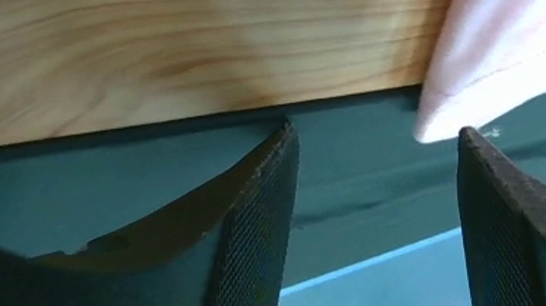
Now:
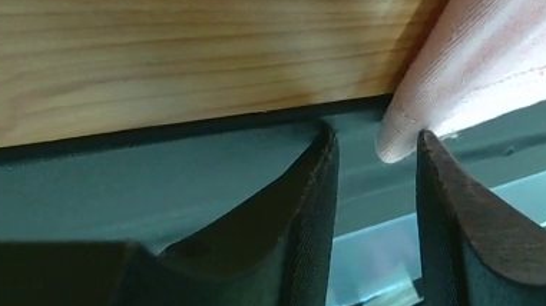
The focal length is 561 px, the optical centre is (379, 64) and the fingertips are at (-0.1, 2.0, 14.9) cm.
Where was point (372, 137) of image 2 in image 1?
[408, 126]
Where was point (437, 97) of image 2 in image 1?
[461, 71]
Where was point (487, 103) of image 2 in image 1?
[512, 89]
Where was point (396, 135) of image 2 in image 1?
[431, 113]
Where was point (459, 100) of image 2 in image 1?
[485, 81]
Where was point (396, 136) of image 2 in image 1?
[432, 114]
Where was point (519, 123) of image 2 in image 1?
out of view
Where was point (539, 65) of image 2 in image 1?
out of view
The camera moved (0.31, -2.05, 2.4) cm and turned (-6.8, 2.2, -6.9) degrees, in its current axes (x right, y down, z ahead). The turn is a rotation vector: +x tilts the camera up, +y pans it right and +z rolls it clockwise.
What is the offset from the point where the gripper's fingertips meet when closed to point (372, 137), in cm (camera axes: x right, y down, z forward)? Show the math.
In image 1: (408, 126)
Lens distortion: small
Without the rotation = (408, 126) rotated by (6.8, -2.2, 6.9) degrees = (383, 61)
Parallax in y = 61 − 137 = -76 px
Pixels from centre = 61 − 64 = -3 px
Depth = (focal length × move down − pixels from centre × move ahead) / parallax = (561 × (-2.05) − (-3) × 2.4) / (-76) = (-1150.05 − (-7.2)) / (-76) = -1142.85 / (-76) = 15.0 cm
Right of the camera = (x − centre x) × depth / focal length = (372 − 379) × 15.0 / 561 = -0.2 cm
Down from the camera = (y − centre y) × depth / focal length = (137 − 64) × 15.0 / 561 = 2.0 cm
Offset = (right, down, depth) − fingertips = (-0.2, 2.0, 15.0) − (-0.1, 2.0, 14.9) = (-0.1, 0.0, 0.1) cm
Between the fingers? yes
